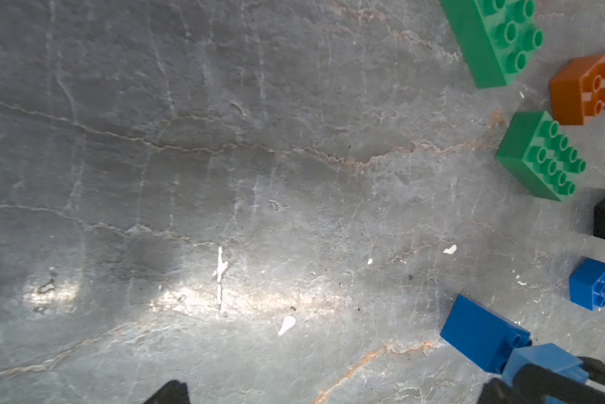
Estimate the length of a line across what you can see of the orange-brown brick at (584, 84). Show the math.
Real size ~ 3.8 cm
Opposite edges: (581, 58), (588, 118)
Size in pixels = sqrt((588 - 581)**2 + (118 - 58)**2) = 60 px
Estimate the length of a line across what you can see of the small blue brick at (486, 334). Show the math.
Real size ~ 3.3 cm
Opposite edges: (472, 360), (498, 314)
Size in pixels = sqrt((498 - 472)**2 + (360 - 314)**2) = 53 px
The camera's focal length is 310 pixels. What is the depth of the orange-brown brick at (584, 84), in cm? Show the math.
Depth = focal length * real size / size in pixels = 310 * 3.8 / 60 = 19.6 cm
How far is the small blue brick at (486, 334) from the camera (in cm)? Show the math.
Depth = focal length * real size / size in pixels = 310 * 3.3 / 53 = 19.3 cm
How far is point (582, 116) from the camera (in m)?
0.204
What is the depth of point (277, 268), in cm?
14.9
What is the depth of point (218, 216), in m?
0.131
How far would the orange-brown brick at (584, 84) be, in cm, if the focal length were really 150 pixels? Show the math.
Depth = focal length * real size / size in pixels = 150 * 3.8 / 60 = 9.5 cm
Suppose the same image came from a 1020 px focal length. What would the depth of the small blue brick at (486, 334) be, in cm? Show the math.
Depth = focal length * real size / size in pixels = 1020 * 3.3 / 53 = 63.5 cm
